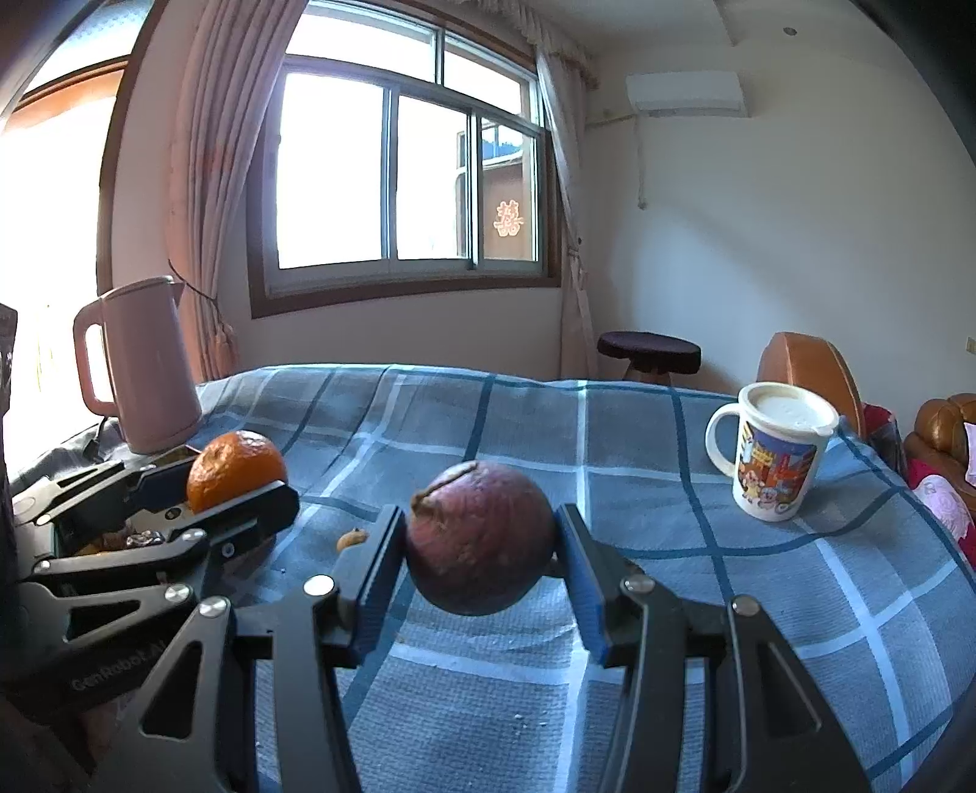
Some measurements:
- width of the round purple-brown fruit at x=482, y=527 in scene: 4.2 centimeters
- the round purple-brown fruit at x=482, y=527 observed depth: 9.5 centimeters
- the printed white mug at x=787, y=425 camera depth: 20.5 centimeters
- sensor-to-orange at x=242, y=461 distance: 12.0 centimeters
